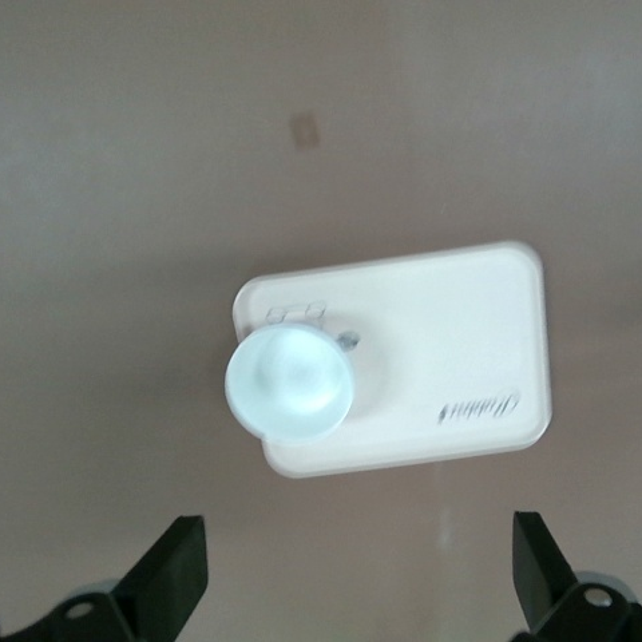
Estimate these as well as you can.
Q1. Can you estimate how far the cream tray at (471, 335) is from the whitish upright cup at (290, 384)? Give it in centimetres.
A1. Roughly 19.2 centimetres.

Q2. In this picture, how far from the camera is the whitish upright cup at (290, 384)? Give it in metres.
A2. Roughly 0.531 metres.

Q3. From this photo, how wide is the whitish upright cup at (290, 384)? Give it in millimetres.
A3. Roughly 120 millimetres.

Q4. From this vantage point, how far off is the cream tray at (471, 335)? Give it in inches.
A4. Roughly 21.0 inches.

